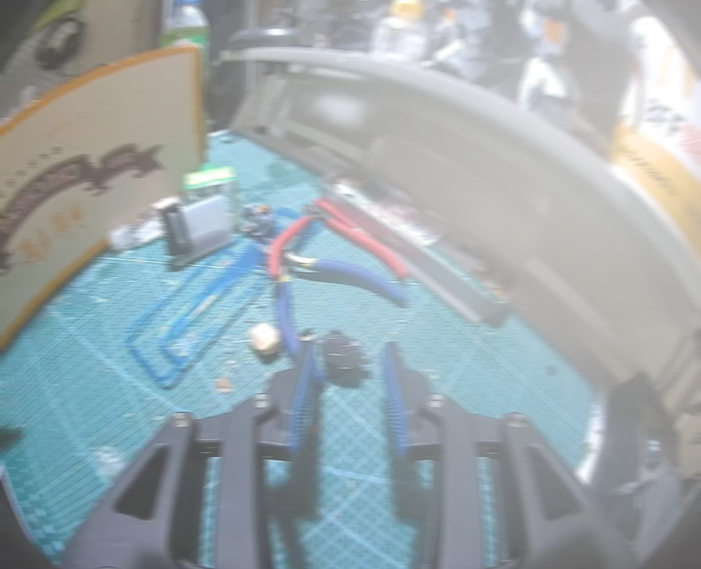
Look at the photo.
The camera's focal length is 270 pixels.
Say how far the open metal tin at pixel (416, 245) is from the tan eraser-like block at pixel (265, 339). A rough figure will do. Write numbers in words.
five inches
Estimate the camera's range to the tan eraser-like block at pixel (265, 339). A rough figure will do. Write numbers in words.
six inches
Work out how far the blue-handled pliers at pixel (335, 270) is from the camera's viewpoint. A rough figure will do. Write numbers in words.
seven inches
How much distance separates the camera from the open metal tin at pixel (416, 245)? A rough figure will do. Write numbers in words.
eight inches
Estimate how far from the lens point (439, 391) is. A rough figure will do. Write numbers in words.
six inches
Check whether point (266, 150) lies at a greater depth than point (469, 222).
yes
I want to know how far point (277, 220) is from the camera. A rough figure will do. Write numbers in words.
nine inches
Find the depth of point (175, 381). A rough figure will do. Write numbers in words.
five inches
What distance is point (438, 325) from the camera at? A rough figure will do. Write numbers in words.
seven inches
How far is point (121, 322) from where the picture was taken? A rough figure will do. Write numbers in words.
five inches
